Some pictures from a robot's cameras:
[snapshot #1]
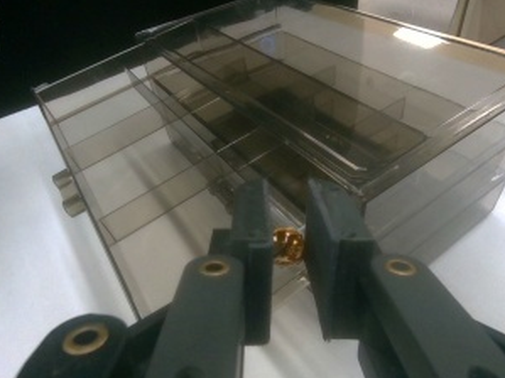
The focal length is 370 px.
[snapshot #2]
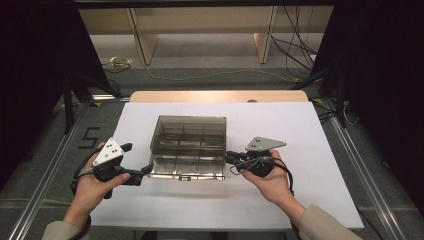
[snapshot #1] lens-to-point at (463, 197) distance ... 7.6 inches
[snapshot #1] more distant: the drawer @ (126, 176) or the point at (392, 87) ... the drawer @ (126, 176)
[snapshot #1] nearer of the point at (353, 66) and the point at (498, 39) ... the point at (353, 66)
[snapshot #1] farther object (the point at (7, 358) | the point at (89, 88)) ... the point at (89, 88)
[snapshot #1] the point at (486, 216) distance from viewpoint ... 9.5 inches
